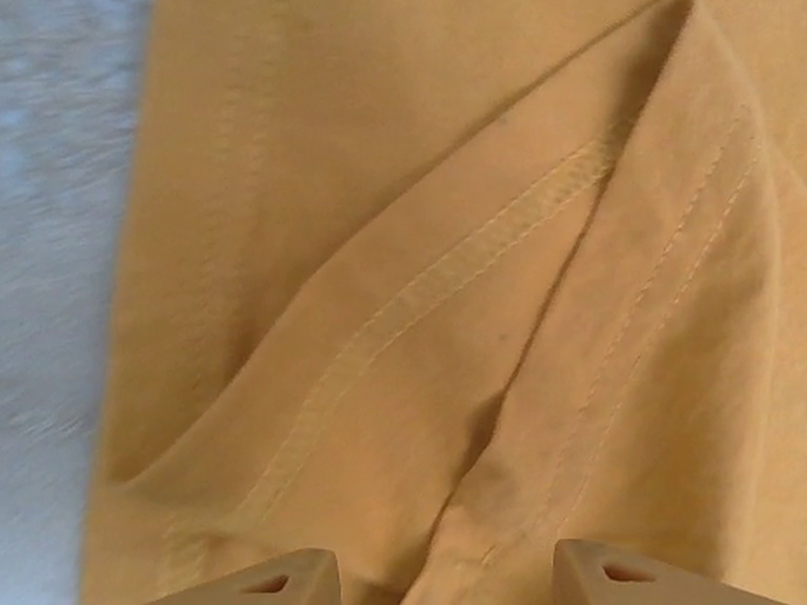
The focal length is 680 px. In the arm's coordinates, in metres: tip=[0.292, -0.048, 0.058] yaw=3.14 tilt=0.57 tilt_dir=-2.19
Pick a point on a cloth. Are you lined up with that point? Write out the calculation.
Cloth: at (529, 244)
Spot straight below the gripper: (367, 501)
Offset right in the picture ≈ 0.034 m
Offset up in the picture ≈ 0.051 m
Picture right, in the arm's axes = (cos(yaw), sin(yaw)) = (cos(3.14), sin(3.14)) = (-1.000, 0.002)
Picture up, in the arm's axes = (-sin(yaw), cos(yaw)) = (-0.002, -1.000)
Move = offset right * picture right + offset up * picture up = 0.034 * (-1.000, 0.002) + 0.051 * (-0.002, -1.000) = (-0.034, -0.051) m
Target = tip + move = (0.292, -0.048) + (-0.034, -0.051) = (0.258, -0.099) m
Length of the move = sqrt((-0.034)^2 + (-0.051)^2) = 0.061 m
Lined up (within 0.02 m)? 0.061 >= 0.02, so no
